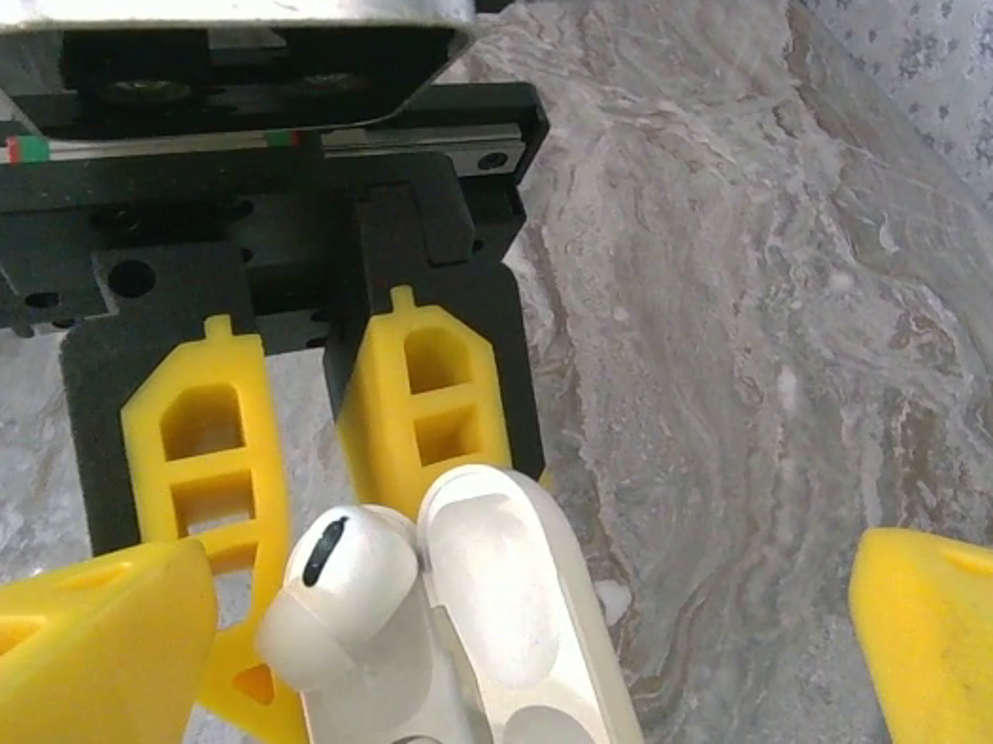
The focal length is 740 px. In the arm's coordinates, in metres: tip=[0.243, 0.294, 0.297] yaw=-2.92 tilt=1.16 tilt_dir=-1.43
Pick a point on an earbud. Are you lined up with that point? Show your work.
Earbud: pixel (353, 565)
Where the gripper would land, going straight down: (534, 570)
Error right in the image ≈ -0.023 m
Error up in the image ≈ 0.000 m
Image right, in the arm's axes = (cos(yaw), sin(yaw)) = (cos(-2.92), sin(-2.92)) = (-0.976, -0.220)
Image up, in the arm's axes = (-sin(yaw), cos(yaw)) = (0.220, -0.976)
Move = error right × image right + error up × image up = -0.023 × (-0.976, -0.220) + 0.000 × (0.220, -0.976) = (0.022, 0.005) m
New position = tip + move = (0.243, 0.294) + (0.022, 0.005) = (0.265, 0.299) m
Distance to move = √(0.022² + 0.005²) = 0.023 m
Lined up (within 0.02 m)? 0.023 ≥ 0.02, so no
